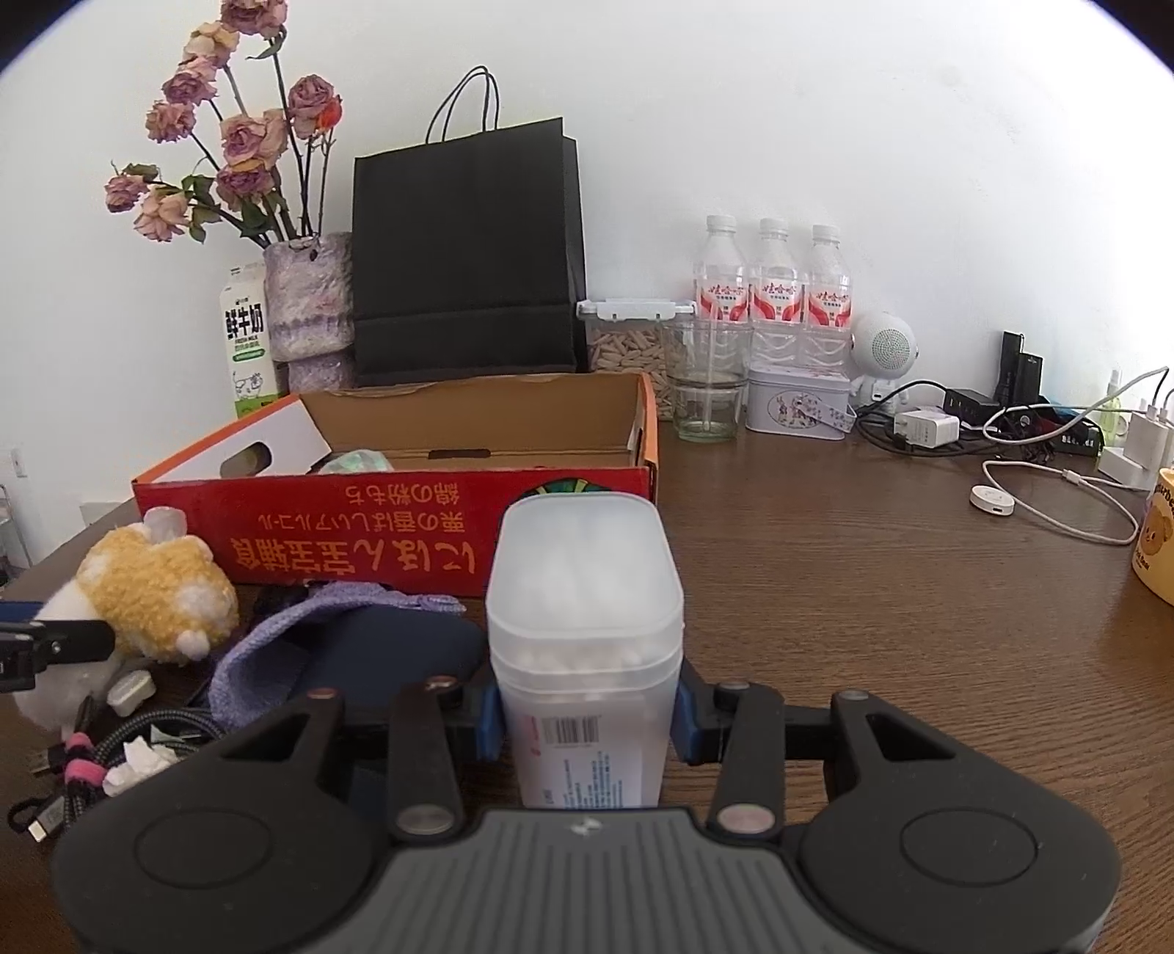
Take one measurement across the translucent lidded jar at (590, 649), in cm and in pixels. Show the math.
Real size ≈ 3.7 cm
Edge pixels: (490, 652), (683, 648)
Size in the image = √((683 - 490)² + (652 - 648)²) = 193 px
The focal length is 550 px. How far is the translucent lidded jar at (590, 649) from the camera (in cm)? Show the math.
Distance = focal length · real size / size in the image = 550 · 3.7 / 193 = 10.5 cm
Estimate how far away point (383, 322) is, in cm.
54.3
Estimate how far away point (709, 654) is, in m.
0.229
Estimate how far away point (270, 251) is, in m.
0.501
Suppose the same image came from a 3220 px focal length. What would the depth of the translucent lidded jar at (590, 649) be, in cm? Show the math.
Distance = focal length · real size / size in the image = 3220 · 3.7 / 193 = 61.7 cm
